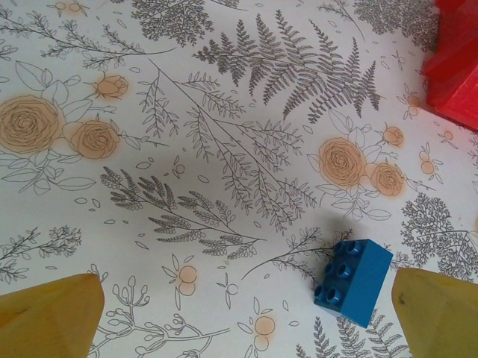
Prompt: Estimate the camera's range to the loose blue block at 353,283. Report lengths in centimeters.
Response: The depth is 16.8cm.

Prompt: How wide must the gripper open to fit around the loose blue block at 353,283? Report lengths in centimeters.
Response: Close to 3.6cm.

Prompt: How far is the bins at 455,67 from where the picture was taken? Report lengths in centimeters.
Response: I'd say 23.1cm.

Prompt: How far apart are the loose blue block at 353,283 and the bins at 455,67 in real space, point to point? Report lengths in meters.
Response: It comes to 0.195m.

